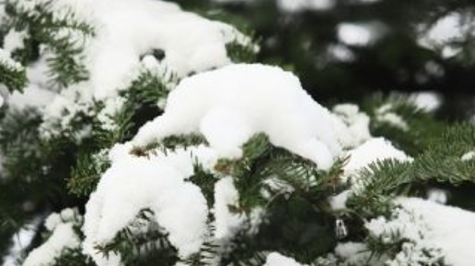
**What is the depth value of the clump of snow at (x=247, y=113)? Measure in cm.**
95.8 cm

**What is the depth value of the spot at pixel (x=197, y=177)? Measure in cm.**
101.9 cm

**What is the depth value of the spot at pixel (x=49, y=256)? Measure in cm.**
116.7 cm

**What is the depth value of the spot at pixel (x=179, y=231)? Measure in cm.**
100.7 cm

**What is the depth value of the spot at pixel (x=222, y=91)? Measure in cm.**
99.2 cm

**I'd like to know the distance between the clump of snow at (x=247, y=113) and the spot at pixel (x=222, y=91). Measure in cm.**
4.8 cm

